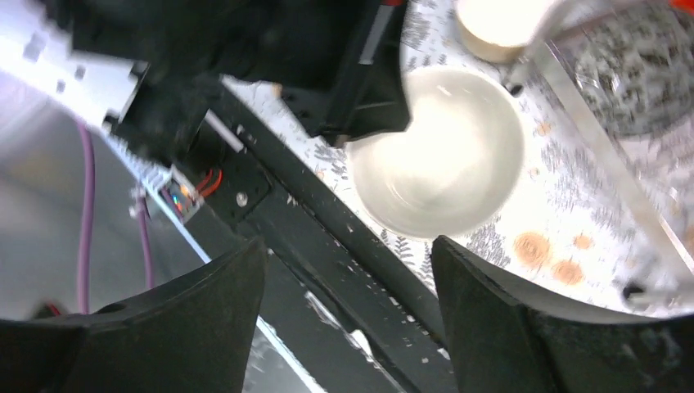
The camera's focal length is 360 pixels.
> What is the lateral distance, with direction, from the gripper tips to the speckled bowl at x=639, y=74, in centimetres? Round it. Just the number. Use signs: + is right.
+29
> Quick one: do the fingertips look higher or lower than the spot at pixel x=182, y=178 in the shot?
Lower
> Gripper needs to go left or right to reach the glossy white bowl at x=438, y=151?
right
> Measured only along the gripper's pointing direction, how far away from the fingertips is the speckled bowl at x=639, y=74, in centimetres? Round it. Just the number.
24
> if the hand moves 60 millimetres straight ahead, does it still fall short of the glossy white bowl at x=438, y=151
Yes
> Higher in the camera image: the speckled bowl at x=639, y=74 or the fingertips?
The speckled bowl at x=639, y=74
